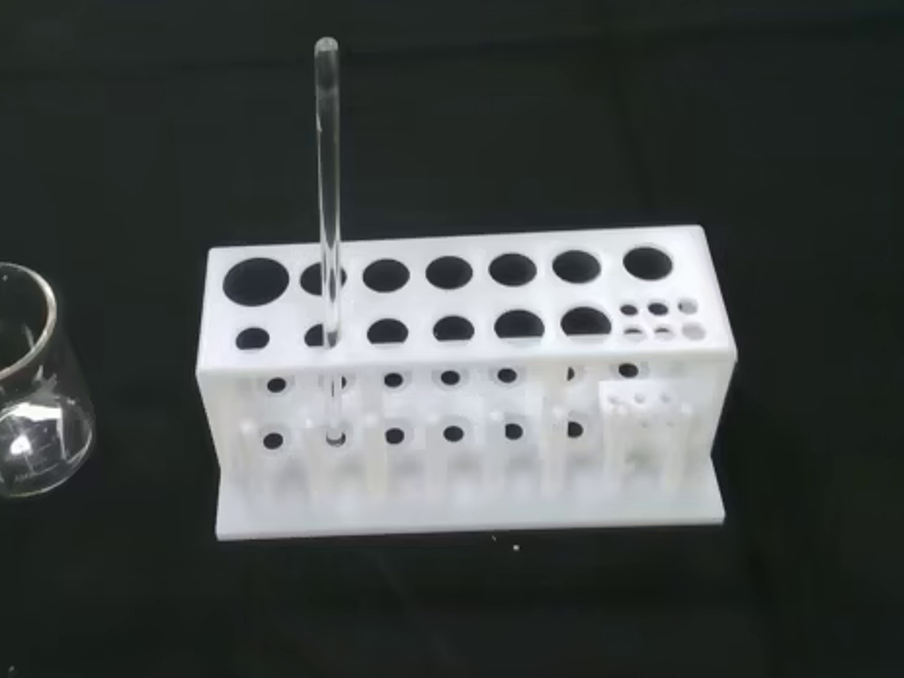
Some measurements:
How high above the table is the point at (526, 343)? About 3.6 inches.
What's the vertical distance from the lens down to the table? About 19.7 inches.
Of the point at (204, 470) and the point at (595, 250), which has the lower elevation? The point at (204, 470).
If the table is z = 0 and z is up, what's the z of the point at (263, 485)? About 0.8 inches.
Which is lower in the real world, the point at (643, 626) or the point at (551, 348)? The point at (643, 626).
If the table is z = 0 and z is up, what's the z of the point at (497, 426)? About 0.8 inches.
